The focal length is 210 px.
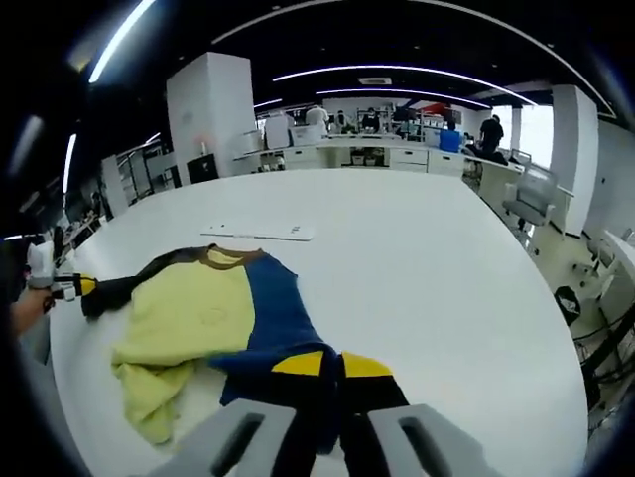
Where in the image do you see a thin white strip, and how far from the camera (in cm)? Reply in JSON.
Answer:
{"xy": [258, 231], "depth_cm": 41.7}

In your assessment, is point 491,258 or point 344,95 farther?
point 344,95

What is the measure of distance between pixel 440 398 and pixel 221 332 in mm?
229

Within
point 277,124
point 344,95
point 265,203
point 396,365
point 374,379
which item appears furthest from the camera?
point 344,95

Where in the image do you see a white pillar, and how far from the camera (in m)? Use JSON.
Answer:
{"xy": [203, 113], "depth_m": 1.967}

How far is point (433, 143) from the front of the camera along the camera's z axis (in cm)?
192.3

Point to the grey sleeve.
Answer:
(124, 283)

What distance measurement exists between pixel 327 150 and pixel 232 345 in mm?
2615

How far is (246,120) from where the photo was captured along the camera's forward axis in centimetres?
258.5

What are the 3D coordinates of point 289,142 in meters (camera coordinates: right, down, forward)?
(-0.440, -1.277, 2.117)

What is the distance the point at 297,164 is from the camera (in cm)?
217.5

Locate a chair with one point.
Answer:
(534, 190)

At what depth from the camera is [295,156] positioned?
2128 millimetres

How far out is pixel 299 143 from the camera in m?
2.094

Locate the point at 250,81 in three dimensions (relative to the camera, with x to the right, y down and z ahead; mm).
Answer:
(-1291, -2886, 2430)

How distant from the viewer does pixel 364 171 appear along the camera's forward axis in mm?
765

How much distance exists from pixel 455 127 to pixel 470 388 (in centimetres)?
502.9

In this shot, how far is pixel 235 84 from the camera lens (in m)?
2.171

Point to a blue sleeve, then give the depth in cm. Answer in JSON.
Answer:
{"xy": [273, 313], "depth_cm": 22.9}

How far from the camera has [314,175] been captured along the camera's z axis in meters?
0.766

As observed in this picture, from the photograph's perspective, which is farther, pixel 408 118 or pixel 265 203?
pixel 408 118

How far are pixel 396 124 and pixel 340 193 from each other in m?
4.974
